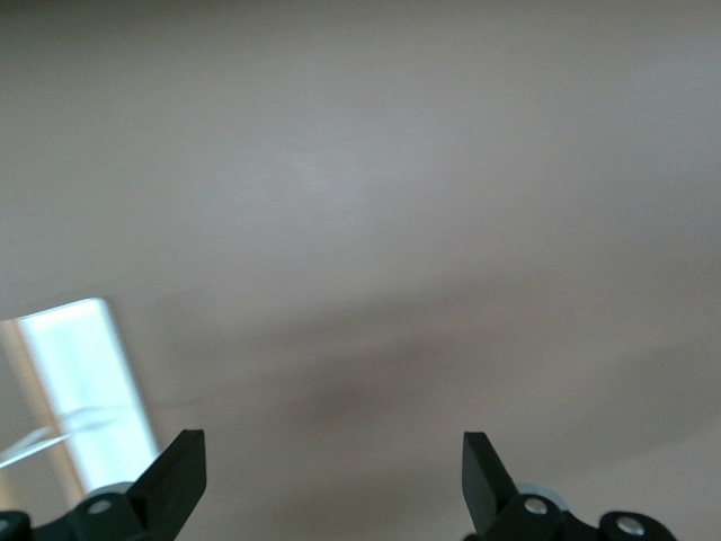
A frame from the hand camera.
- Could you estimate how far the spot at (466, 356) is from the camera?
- about 52 centimetres
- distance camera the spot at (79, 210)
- about 48 centimetres
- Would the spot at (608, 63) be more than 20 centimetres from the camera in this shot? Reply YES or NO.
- YES
